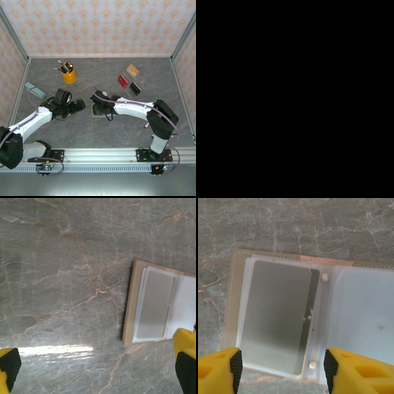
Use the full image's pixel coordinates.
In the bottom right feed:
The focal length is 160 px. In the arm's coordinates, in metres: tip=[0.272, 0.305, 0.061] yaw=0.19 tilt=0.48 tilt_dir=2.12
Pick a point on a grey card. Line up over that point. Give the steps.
Grey card: at (273, 316)
Spot straight below the gripper: (291, 337)
Error right in the image ≈ -0.014 m
Error up in the image ≈ 0.017 m
Image right, in the arm's axes = (cos(yaw), sin(yaw)) = (cos(0.19), sin(0.19)) = (0.982, 0.189)
Image up, in the arm's axes = (-sin(yaw), cos(yaw)) = (-0.189, 0.982)
Move = error right × image right + error up × image up = -0.014 × (0.982, 0.189) + 0.017 × (-0.189, 0.982) = (-0.017, 0.014) m
New position = tip + move = (0.272, 0.305) + (-0.017, 0.014) = (0.255, 0.319) m
Length of the move = √((-0.017)² + 0.014²) = 0.022 m
Already lined up (within 0.02 m)? 0.022 ≥ 0.02, so no
